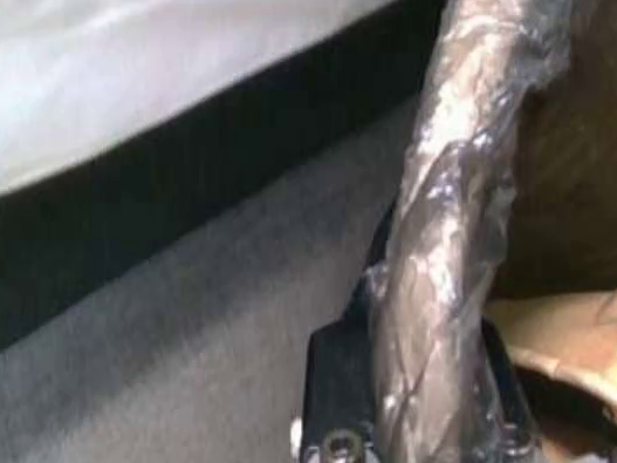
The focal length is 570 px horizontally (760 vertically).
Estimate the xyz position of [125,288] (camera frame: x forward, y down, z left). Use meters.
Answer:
(0.328, 0.025, 0.102)

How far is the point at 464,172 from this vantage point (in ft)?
0.339

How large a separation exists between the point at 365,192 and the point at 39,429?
21.9cm

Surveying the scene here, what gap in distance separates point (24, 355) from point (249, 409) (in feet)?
0.438

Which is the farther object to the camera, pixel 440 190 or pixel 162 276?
pixel 162 276

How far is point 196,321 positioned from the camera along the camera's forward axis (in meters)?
0.346

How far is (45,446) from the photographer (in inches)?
12.59

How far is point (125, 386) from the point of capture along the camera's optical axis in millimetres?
335

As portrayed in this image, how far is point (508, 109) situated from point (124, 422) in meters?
0.293

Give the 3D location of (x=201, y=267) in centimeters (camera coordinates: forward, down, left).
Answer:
(34.3, 1.6, 6.2)

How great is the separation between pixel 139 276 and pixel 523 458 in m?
0.268

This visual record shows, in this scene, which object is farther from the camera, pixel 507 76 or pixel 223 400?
pixel 223 400

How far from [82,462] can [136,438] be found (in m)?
0.031

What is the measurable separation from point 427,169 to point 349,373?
0.117ft

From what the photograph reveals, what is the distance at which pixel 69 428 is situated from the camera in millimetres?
325

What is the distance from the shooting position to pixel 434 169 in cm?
10.4

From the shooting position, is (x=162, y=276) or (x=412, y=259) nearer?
(x=412, y=259)

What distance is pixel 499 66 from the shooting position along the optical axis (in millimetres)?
105

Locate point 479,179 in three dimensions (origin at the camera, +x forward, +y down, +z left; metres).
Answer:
(0.103, -0.007, -0.031)

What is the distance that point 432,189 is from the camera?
0.103m

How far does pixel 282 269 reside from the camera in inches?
14.26
